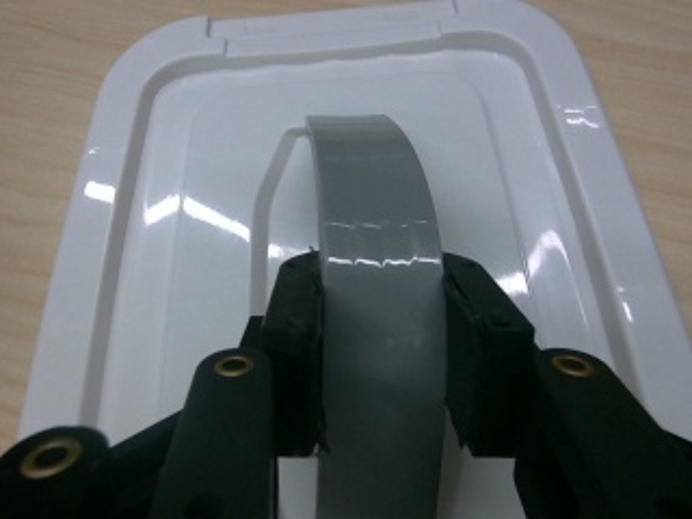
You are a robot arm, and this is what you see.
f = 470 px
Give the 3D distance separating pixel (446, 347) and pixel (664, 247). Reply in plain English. Straight-line distance, pixel (446, 347) to pixel (664, 247): 99 mm.
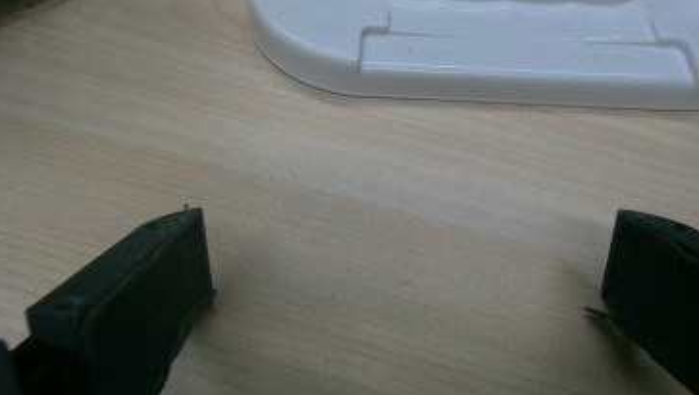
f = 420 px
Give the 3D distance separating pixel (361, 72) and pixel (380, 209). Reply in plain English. Straight-line distance, pixel (361, 72) to pixel (380, 209): 39 mm.
